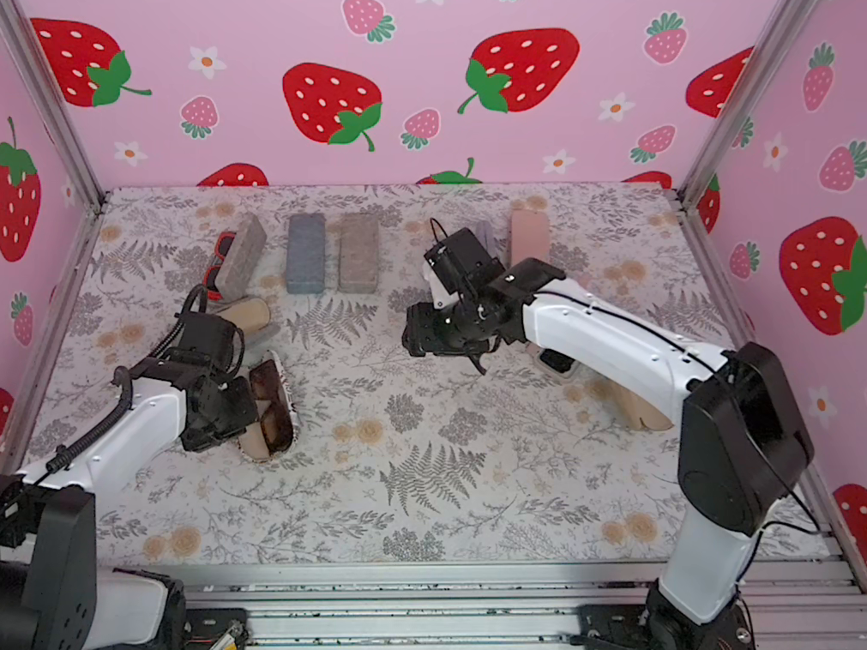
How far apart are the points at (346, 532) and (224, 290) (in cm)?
41.3
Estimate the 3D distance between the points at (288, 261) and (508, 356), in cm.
40.6
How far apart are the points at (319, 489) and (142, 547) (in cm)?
24.3
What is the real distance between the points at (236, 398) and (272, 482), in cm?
15.5
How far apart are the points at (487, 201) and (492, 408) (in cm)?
44.3
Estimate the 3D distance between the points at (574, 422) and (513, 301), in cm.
41.2
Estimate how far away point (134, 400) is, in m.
0.585
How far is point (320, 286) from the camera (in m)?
1.073
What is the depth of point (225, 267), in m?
1.023
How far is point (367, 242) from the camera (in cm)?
113.0
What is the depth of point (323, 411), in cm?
95.0
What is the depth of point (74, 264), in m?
1.192
